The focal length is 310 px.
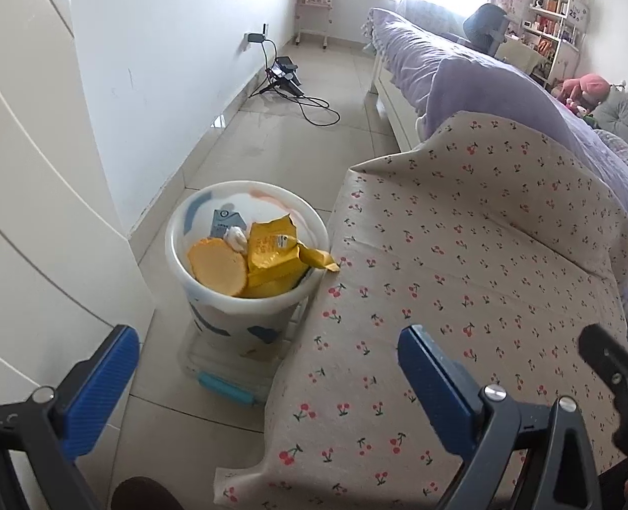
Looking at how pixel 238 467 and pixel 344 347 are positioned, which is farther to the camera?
pixel 238 467

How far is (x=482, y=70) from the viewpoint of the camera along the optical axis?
35.7cm

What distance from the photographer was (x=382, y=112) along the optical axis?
1.445 metres

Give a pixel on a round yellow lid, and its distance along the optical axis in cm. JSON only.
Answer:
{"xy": [215, 271], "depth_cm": 33.2}

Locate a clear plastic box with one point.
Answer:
(225, 367)

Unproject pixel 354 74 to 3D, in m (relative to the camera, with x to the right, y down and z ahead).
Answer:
(0.313, -1.218, 1.860)

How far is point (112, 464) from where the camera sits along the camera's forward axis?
13.90 inches

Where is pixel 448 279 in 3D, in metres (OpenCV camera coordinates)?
(0.155, 0.029, 0.333)

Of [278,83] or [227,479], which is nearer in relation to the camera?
[227,479]

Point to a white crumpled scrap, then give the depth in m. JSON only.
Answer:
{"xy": [236, 236], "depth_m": 0.350}

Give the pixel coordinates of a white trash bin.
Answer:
[180, 247]

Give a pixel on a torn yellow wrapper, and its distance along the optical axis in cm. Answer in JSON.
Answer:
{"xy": [272, 251], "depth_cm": 35.0}

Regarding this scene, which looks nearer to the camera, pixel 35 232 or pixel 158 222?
pixel 35 232

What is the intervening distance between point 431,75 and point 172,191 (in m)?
0.725

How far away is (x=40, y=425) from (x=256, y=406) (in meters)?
0.501

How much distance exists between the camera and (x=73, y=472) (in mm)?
36

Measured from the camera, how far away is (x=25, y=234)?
0.189 m

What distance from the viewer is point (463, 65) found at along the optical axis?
0.369 metres

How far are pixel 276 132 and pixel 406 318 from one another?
1013 mm

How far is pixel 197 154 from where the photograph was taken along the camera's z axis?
34.32 inches

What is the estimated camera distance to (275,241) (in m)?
0.361

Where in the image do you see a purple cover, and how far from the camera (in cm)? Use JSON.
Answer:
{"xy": [507, 91], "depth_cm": 34.3}

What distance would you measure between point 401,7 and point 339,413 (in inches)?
114.28
